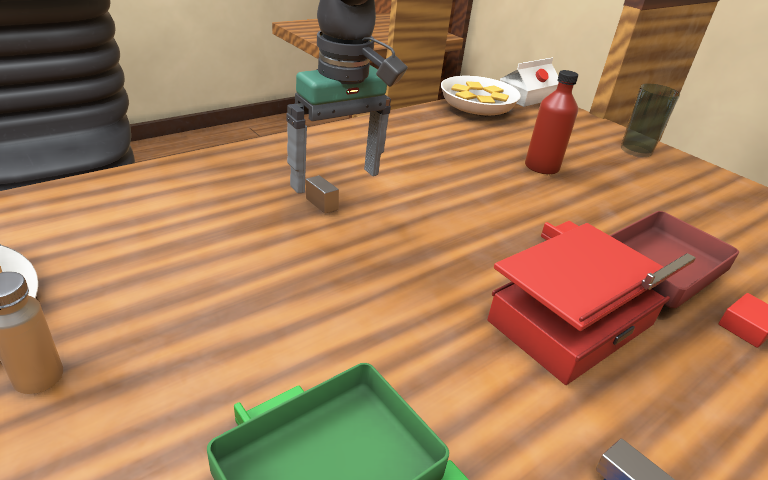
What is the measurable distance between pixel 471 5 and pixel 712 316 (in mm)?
2196

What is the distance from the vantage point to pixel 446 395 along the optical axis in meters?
0.56

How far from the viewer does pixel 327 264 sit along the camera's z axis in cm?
72.1

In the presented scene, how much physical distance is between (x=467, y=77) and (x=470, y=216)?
0.56 meters

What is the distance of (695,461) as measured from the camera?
522 millimetres

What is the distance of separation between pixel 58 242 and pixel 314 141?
47.3 cm

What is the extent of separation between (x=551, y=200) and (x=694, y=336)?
0.33 m

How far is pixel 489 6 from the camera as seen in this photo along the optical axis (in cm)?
247.1

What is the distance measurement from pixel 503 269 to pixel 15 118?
2.818 ft

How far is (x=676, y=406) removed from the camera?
1.891ft

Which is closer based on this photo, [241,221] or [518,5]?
[241,221]

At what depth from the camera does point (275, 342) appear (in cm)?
59.9

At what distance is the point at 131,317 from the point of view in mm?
610

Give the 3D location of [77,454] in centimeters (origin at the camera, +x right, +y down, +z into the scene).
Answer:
(-26.7, 18.7, 47.1)

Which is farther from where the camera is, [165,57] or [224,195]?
[165,57]

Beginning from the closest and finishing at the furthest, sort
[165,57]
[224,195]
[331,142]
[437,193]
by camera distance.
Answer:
[224,195] < [437,193] < [331,142] < [165,57]

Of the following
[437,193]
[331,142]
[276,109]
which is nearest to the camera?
[437,193]

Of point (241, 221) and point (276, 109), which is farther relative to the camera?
point (276, 109)

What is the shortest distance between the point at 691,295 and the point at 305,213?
21.04 inches

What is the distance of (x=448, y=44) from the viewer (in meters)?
2.41

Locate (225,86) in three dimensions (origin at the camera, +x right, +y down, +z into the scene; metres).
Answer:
(-0.946, -0.916, 3.221)

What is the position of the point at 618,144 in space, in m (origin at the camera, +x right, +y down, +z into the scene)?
(0.498, -0.203, 1.147)

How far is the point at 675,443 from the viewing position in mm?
537
